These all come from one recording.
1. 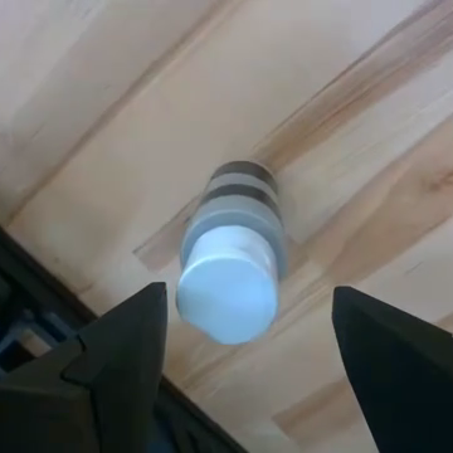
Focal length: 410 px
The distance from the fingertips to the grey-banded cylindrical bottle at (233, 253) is 0.016 m.
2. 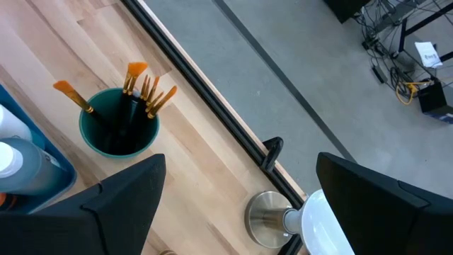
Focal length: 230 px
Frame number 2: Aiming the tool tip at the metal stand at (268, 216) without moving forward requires 0.066 m right and 0.239 m down.
